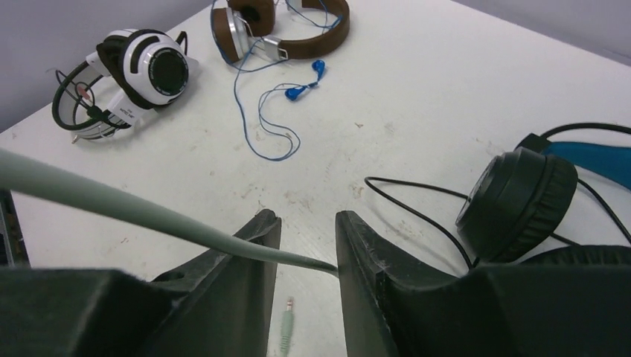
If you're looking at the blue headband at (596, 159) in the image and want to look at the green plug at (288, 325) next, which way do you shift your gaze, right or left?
left

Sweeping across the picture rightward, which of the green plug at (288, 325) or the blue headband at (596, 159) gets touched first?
the green plug

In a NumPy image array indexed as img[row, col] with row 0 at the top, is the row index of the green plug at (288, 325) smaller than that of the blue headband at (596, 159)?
no

